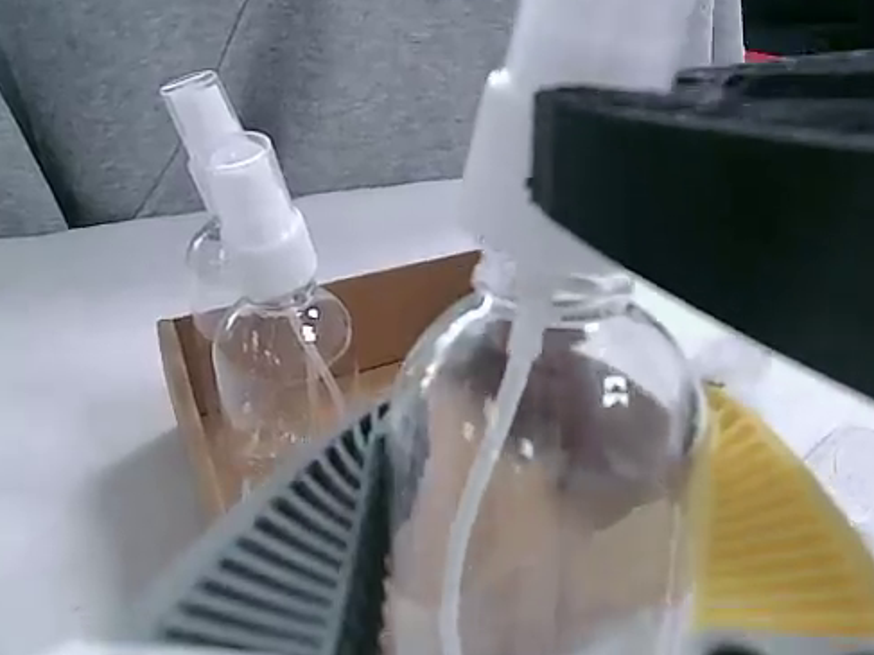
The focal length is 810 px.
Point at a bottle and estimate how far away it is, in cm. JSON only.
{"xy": [284, 352], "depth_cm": 25.0}
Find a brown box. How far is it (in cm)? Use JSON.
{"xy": [395, 302], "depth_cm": 36.5}
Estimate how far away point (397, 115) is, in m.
0.524
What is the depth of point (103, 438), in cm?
34.7
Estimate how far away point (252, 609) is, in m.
0.078
